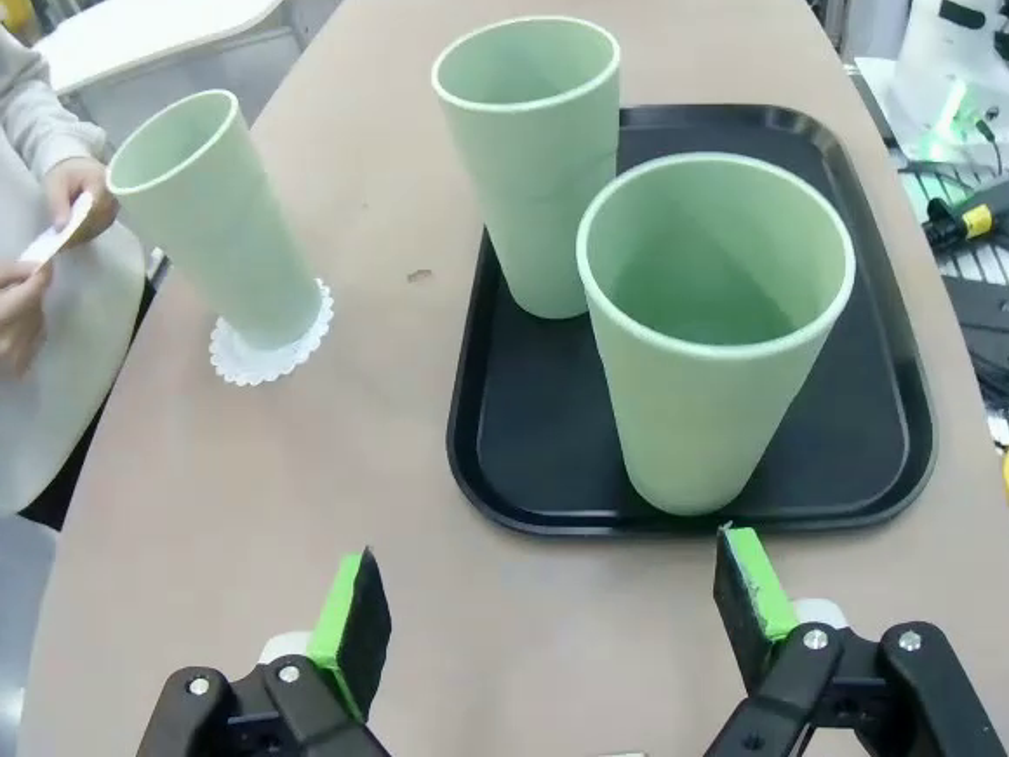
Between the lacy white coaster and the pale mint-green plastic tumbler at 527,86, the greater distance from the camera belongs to the lacy white coaster.
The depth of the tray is 32.7 centimetres.
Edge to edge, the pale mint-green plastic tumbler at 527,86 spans 7.0 centimetres.
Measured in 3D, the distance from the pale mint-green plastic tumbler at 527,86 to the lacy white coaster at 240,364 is 25.9 centimetres.
